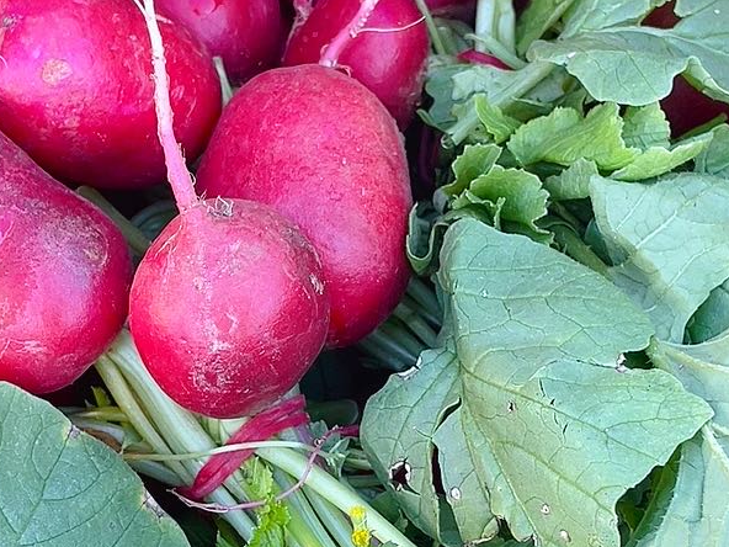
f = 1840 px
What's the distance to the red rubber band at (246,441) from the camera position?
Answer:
365 millimeters
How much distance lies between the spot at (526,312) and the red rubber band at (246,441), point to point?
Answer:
64 millimeters
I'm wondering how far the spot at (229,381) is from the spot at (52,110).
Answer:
72 millimeters
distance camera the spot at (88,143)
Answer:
382 millimeters
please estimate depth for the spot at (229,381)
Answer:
349 millimeters
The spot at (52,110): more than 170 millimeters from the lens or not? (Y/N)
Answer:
Y
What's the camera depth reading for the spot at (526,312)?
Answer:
344 millimeters
